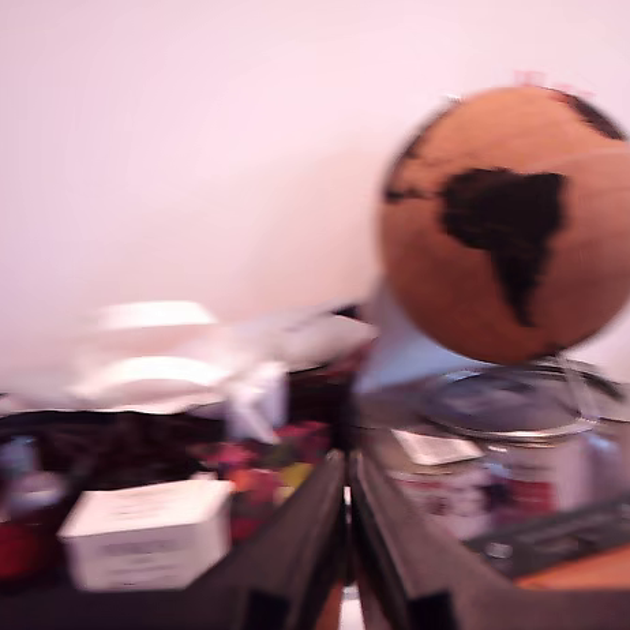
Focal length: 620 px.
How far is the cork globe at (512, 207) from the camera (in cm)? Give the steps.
Real span ≈ 22.2 cm
Edge pixels: (484, 93), (548, 353)
Span in pixels = √((548 − 484)² + (353 − 93)²) = 268 px
Distance from the camera = focal length × real span ÷ span in pixels = 620 × 22.2 ÷ 268 = 51.4 cm
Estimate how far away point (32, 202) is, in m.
0.641
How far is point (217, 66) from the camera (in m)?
0.632
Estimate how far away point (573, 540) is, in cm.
56.4
